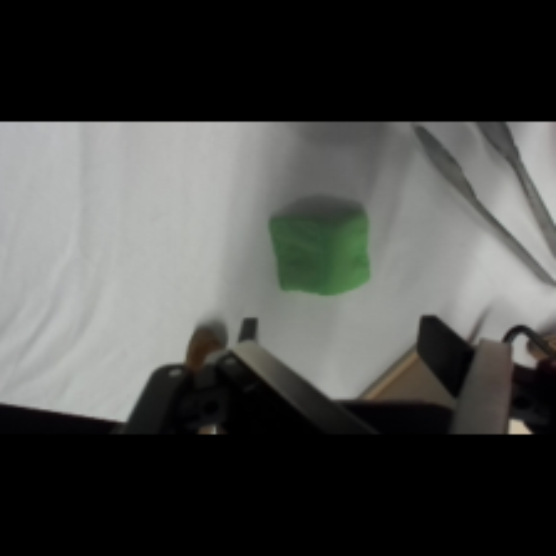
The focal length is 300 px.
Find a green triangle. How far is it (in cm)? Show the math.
Location: (321, 249)
Edge pixels: (276, 257), (365, 250)
Span in pixels = √((365 - 276)² + (257 - 250)²) = 89 px
Physical span ≈ 9.0 cm
Depth = focal length · physical span / span in pixels = 300 · 9.0 / 89 = 30.3 cm
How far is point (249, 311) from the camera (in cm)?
34.3
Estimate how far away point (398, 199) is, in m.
0.304
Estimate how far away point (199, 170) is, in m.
0.301
